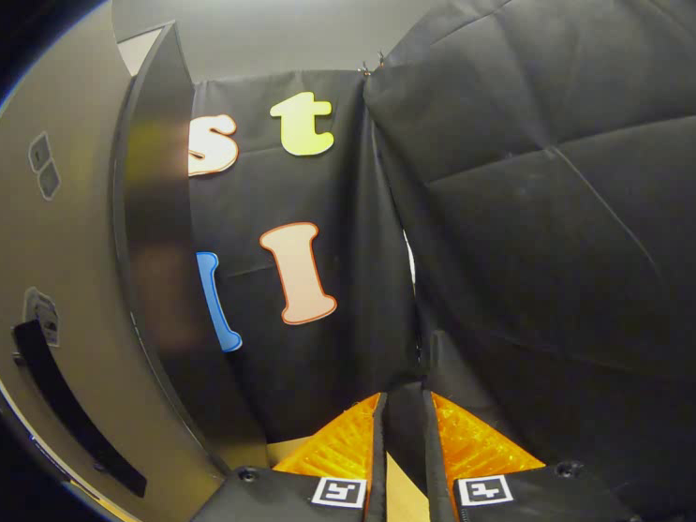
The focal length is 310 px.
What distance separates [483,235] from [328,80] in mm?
887

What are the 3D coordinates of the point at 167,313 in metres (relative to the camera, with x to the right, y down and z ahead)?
(-0.262, 0.080, 0.368)

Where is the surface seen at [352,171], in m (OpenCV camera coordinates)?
(0.007, -0.325, 0.924)

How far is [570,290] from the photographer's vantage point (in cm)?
34.2

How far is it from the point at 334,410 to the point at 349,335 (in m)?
0.295

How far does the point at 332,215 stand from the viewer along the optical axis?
89.3 cm

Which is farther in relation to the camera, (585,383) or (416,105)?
(416,105)

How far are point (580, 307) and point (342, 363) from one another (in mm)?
711

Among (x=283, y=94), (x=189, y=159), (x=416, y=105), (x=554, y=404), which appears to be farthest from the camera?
(x=283, y=94)

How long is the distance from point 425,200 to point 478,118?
0.273m

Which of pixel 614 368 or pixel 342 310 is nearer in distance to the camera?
pixel 614 368

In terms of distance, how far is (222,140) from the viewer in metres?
0.806

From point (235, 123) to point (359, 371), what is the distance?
3.228ft

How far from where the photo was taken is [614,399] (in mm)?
272

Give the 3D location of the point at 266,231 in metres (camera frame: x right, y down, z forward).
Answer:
(-0.234, -0.096, 0.833)

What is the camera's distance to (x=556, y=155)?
32.3 cm

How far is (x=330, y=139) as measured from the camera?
0.910 m

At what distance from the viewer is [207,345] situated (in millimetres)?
510

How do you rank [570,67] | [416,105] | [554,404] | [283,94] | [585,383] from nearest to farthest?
1. [570,67]
2. [585,383]
3. [554,404]
4. [416,105]
5. [283,94]

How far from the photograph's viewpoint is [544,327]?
1.332 feet

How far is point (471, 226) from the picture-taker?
54.1cm

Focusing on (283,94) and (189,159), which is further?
(283,94)

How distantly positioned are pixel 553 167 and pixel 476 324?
1.385 feet
